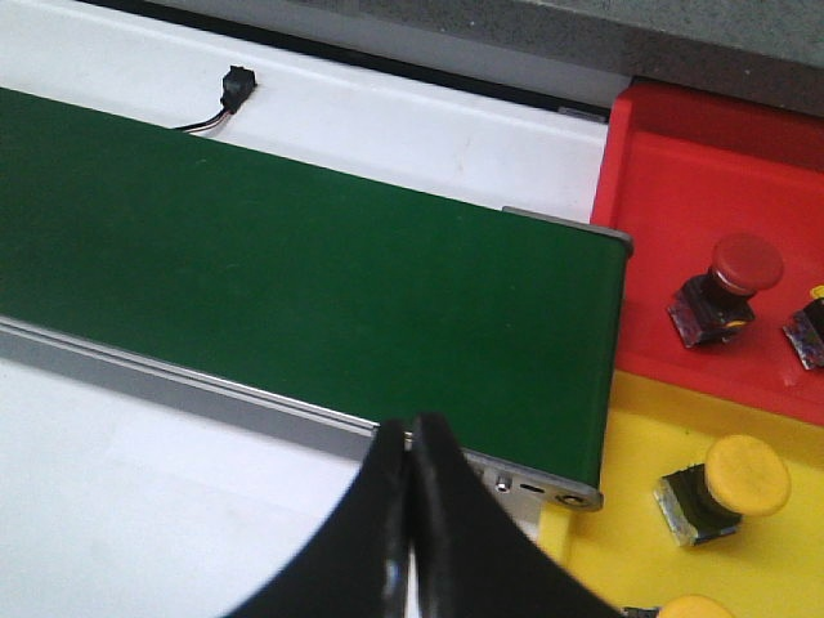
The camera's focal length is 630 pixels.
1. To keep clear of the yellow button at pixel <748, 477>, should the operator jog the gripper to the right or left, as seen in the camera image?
left
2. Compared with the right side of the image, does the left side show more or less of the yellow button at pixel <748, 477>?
less
